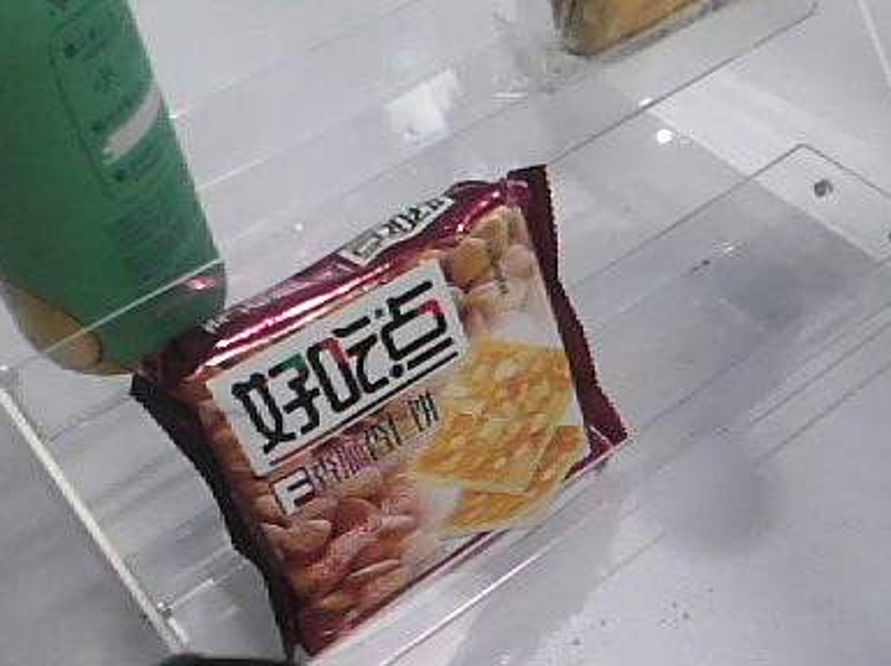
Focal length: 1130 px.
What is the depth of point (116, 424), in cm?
47.7
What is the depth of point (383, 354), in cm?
34.8
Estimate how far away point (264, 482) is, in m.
0.342
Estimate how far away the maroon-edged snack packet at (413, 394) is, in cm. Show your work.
Real size ≈ 13.3 cm
Edge pixels: (223, 509), (568, 302)
Size in the image = √((568 - 223)² + (509 - 302)²) = 402 px
Depth = focal length · real size / size in the image = 1130 · 13.3 / 402 = 37.4 cm
